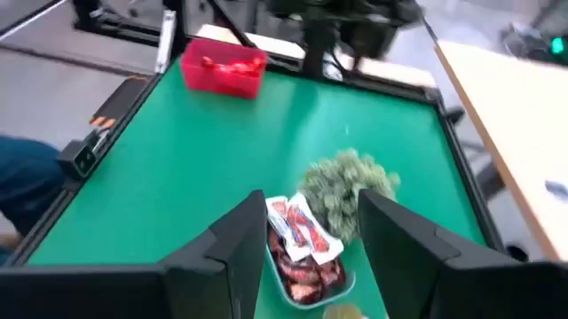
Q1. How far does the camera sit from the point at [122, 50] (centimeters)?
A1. About 225.0 cm.

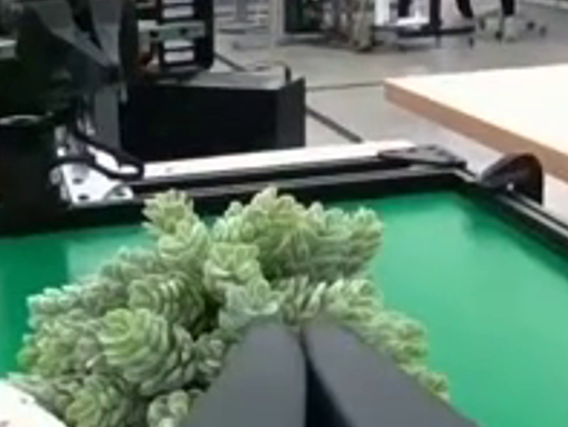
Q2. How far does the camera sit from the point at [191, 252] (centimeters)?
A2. About 31.3 cm.

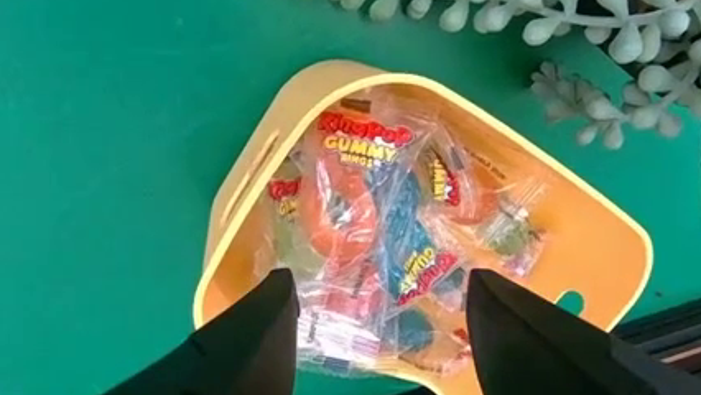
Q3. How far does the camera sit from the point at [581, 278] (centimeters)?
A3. About 21.7 cm.

